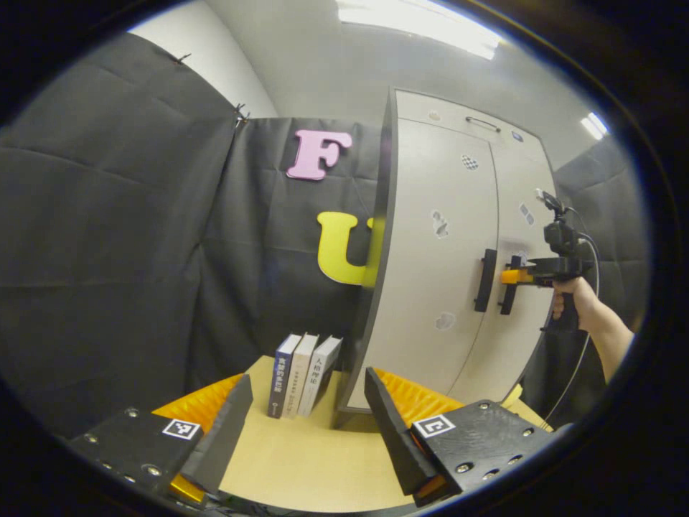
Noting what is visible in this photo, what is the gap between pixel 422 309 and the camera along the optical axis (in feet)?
1.526

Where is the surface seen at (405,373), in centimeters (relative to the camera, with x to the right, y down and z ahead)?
(15.5, 29.8, 46.3)

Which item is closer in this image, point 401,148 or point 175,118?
point 401,148

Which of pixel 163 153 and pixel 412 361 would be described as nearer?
pixel 412 361

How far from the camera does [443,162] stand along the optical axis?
18.44 inches

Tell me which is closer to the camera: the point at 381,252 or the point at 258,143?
the point at 381,252

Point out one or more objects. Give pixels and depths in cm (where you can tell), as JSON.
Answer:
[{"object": "wooden table", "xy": [292, 467]}, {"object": "tall beige shoe cabinet", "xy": [428, 237], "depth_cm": 46.7}]

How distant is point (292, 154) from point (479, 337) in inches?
43.19

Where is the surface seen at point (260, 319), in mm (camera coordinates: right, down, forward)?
(-361, 306, 929)

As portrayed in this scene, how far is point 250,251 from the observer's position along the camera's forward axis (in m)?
0.907

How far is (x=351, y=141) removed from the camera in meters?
0.996

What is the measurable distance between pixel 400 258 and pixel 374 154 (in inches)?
30.81

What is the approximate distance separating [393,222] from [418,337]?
0.938 ft

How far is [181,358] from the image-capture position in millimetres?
707

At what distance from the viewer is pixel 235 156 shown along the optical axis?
3.029 ft

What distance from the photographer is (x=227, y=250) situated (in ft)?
2.896

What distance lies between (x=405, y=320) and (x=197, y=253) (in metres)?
0.853

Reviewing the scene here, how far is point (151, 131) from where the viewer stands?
45.9 centimetres
